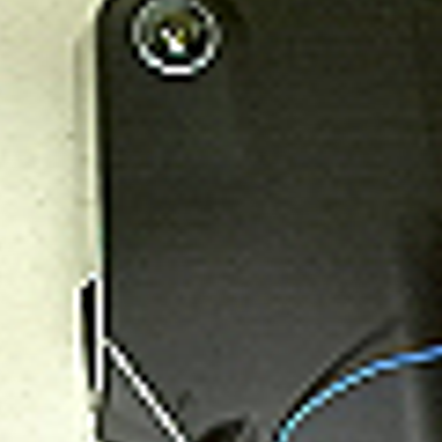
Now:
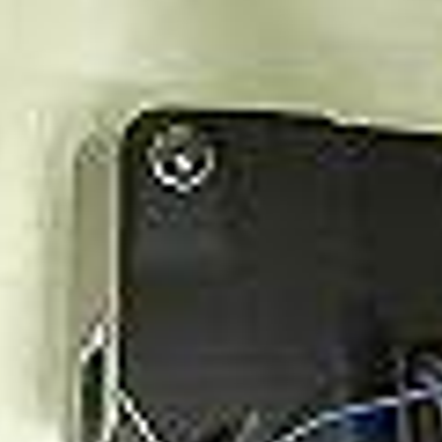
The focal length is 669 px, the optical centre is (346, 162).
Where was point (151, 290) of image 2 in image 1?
[141, 209]
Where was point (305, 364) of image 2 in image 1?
[351, 297]
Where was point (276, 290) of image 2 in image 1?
[309, 202]
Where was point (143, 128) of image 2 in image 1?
[125, 0]
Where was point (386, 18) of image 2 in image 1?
out of view
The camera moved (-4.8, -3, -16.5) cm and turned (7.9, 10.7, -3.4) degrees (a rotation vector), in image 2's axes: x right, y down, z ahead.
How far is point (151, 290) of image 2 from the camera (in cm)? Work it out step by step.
In image 1: (141, 209)
Lens distortion: small
Corrected for the turn = (141, 209) rotated by (-7.9, -10.7, 3.4) degrees = (-17, 294)
Disparity in x = -17 − 151 = -168 px
Pixels from centre = -17 − 346 = -363 px
Depth = (focal length × move right − pixels from centre × move ahead) ÷ disparity = (669 × (-4.8) − (-363) × (-16.5)) ÷ (-168) = (-3211.2 − 5989.5) ÷ (-168) = -9200.7 ÷ (-168) = 54.8 cm
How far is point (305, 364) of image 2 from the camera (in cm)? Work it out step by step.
In image 1: (351, 297)
Lens distortion: small
Corrected for the turn = (351, 297) rotated by (-7.9, -10.7, 3.4) degrees = (211, 396)
Disparity in x = 211 − 305 = -94 px
Pixels from centre = 211 − 346 = -135 px
Depth = (focal length × move right − pixels from centre × move ahead) ÷ disparity = (669 × (-4.8) − (-135) × (-16.5)) ÷ (-94) = (-3211.2 − 2227.5) ÷ (-94) = -5438.7 ÷ (-94) = 57.9 cm
